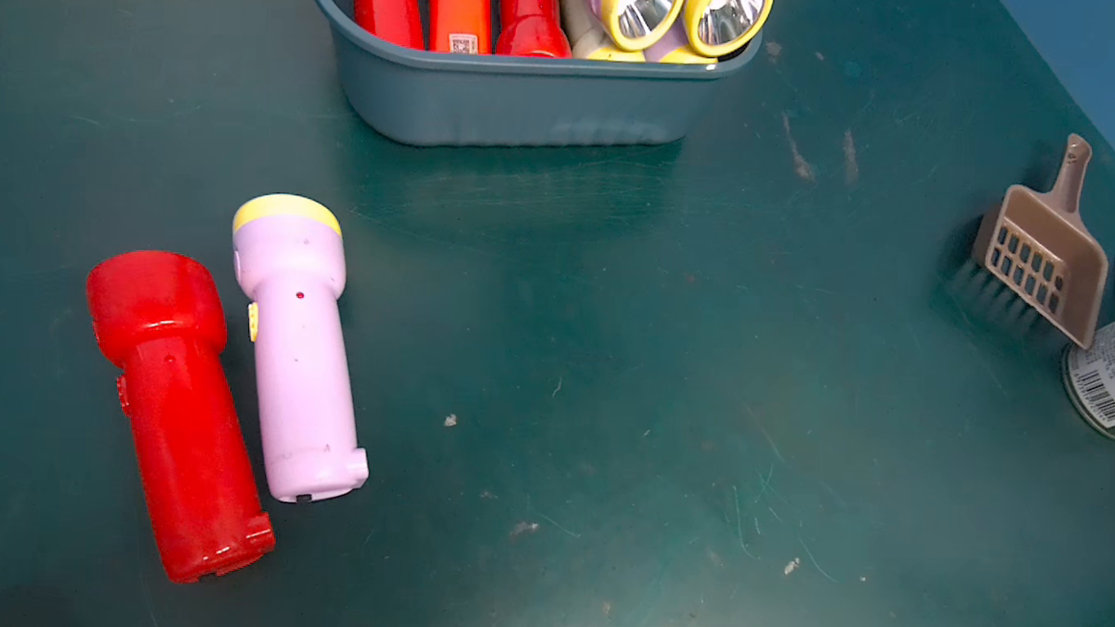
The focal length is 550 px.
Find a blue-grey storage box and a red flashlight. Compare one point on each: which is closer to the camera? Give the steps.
Blue-grey storage box: at (435, 100), depth ≈ 27.1 cm
Red flashlight: at (156, 308), depth ≈ 20.7 cm
Compare the depths: 20.7 < 27.1
Closer to the camera: red flashlight
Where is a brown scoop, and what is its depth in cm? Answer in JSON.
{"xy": [1035, 247], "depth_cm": 38.1}
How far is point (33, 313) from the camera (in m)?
0.23
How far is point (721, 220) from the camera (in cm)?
33.7
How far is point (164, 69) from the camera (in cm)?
28.3
